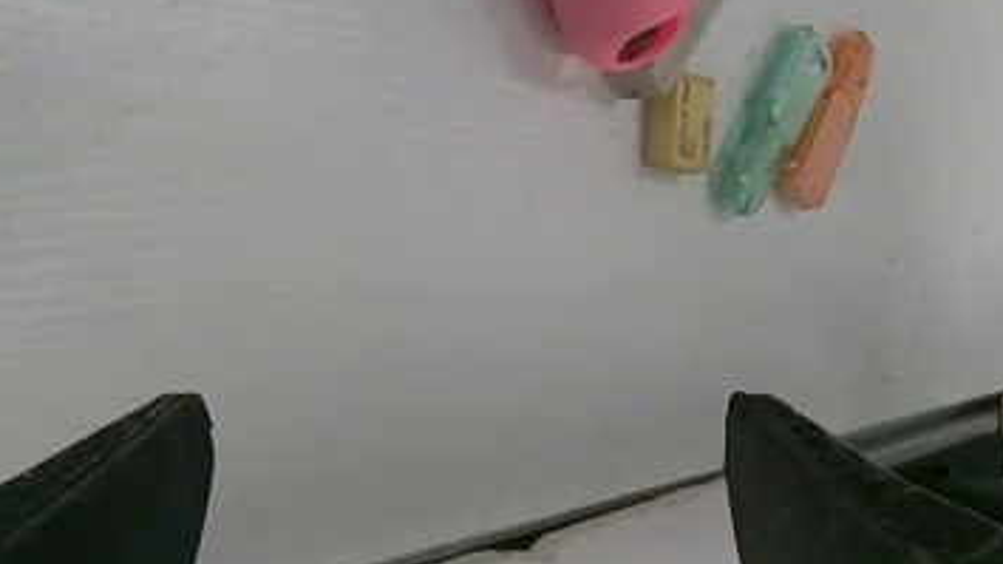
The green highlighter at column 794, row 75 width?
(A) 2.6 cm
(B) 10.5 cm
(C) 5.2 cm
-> (A)
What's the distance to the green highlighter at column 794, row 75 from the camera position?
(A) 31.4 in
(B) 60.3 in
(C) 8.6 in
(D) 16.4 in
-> (D)
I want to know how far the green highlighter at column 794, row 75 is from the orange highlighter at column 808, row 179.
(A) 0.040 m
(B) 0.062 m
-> (A)
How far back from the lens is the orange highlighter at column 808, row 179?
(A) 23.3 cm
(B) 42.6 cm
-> (B)
